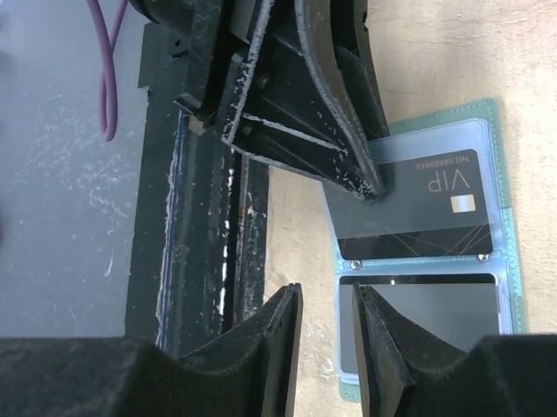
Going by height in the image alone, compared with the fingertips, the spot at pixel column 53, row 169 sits higher.
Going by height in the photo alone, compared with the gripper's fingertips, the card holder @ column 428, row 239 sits higher.
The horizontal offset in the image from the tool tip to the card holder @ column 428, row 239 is 2.2 inches right.
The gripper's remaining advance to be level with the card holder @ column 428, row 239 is 2.3 inches.
